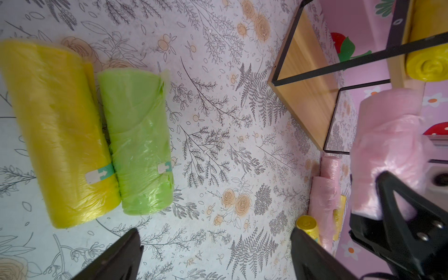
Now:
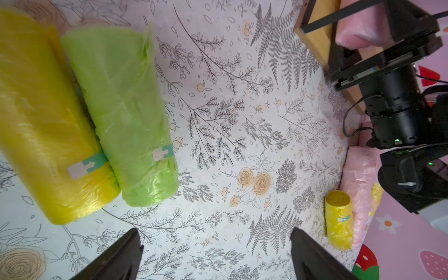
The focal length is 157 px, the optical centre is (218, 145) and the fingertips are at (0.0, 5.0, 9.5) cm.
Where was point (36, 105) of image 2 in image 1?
[73, 120]
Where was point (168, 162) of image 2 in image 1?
[168, 176]
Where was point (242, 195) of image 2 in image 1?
[225, 215]
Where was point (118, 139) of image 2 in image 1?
[131, 153]
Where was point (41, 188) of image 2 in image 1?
[57, 190]
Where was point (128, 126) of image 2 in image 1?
[141, 143]
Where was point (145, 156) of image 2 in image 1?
[151, 169]
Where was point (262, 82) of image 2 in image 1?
[244, 118]
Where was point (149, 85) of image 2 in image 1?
[161, 114]
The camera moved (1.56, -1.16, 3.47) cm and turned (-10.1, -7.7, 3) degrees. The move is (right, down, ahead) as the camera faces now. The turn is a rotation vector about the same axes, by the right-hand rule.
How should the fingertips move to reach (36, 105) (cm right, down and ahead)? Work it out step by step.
Match in image 1: (73, 120)
Lens distortion: small
Corrected for the turn = (73, 120) rotated by (10.1, 7.7, -3) degrees = (102, 102)
Parallax in x = 102 - 36 = 66 px
Pixels from centre = 102 - 218 = -116 px
Depth = (focal length * move right - pixels from centre * move ahead) / parallax = (157 * 1.56 - (-116) * 3.47) / 66 = (244.92 - (-402.52)) / 66 = 647.44 / 66 = 9.8 cm
Right of the camera = (x - centre x) * depth / focal length = (36 - 218) * 9.8 / 157 = -11.4 cm
Down from the camera = (y - centre y) * depth / focal length = (105 - 145) * 9.8 / 157 = -2.5 cm
From the fingertips = (right, down, depth) - fingertips = (-11.4, -2.5, 9.8) - (0.0, 5.0, 9.5) = (-11.4, -7.5, 0.3) cm
Between the fingers? no
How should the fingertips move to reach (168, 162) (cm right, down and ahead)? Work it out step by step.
Match in image 1: (168, 176)
Lens distortion: small
Corrected for the turn = (168, 176) rotated by (10.1, 7.7, -3) degrees = (192, 149)
Parallax in x = 192 - 168 = 24 px
Pixels from centre = 192 - 218 = -26 px
Depth = (focal length * move right - pixels from centre * move ahead) / parallax = (157 * 1.56 - (-26) * 3.47) / 24 = (244.92 - (-90.22)) / 24 = 335.14 / 24 = 14.0 cm
Right of the camera = (x - centre x) * depth / focal length = (168 - 218) * 14.0 / 157 = -4.5 cm
Down from the camera = (y - centre y) * depth / focal length = (162 - 145) * 14.0 / 157 = 1.5 cm
From the fingertips = (right, down, depth) - fingertips = (-4.5, 1.5, 14.0) - (0.0, 5.0, 9.5) = (-4.5, -3.5, 4.5) cm
Between the fingers? no
